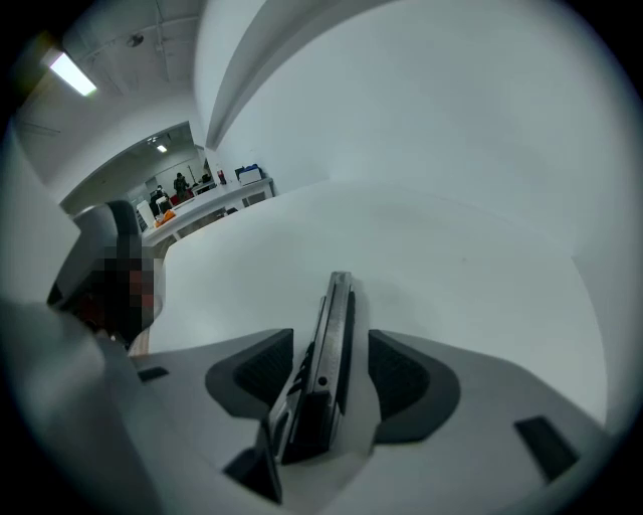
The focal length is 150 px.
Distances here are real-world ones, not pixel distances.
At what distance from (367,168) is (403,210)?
0.235m

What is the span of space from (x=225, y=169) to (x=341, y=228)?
2.550 meters

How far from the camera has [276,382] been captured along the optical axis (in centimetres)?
7.9

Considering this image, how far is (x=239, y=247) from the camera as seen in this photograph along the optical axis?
0.850 ft

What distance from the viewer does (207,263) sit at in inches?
9.33

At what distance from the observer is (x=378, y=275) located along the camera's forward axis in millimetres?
163

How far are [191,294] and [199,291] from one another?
1.6cm

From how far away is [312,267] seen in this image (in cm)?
19.2

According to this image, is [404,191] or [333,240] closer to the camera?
[333,240]

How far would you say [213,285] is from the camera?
19.0 centimetres

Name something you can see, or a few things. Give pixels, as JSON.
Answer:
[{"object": "knife", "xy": [329, 342]}]

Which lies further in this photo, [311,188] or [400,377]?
[311,188]

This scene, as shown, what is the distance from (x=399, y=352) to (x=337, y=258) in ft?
0.455

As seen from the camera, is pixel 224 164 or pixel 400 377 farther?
pixel 224 164

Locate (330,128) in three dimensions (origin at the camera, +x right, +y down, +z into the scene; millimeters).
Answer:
(22, -437, 431)

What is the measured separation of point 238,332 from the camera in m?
0.133

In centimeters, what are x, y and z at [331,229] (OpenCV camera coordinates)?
(1.3, -4.4, 25.6)

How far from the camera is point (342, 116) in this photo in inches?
14.72
